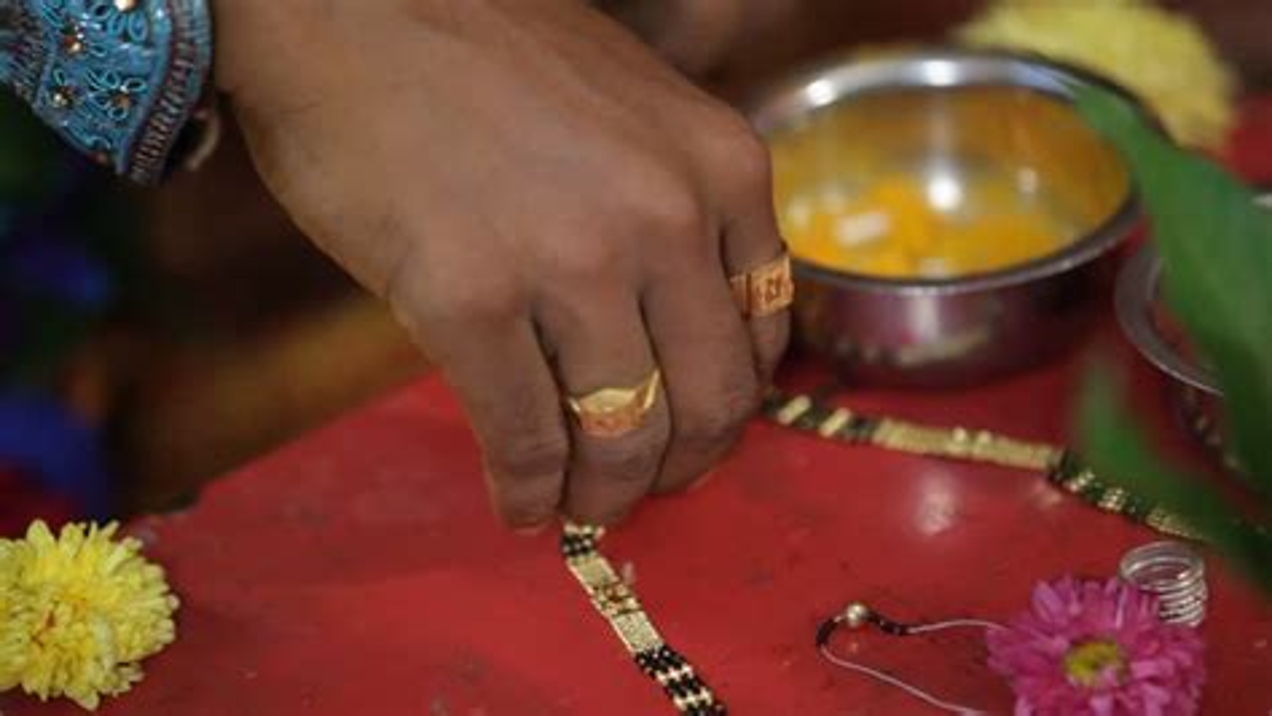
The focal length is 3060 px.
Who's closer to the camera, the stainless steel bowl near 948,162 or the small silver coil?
The small silver coil.
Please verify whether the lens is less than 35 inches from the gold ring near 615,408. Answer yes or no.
Yes.
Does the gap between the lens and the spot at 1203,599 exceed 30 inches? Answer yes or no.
No.
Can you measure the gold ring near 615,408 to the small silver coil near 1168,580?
4.9 inches.
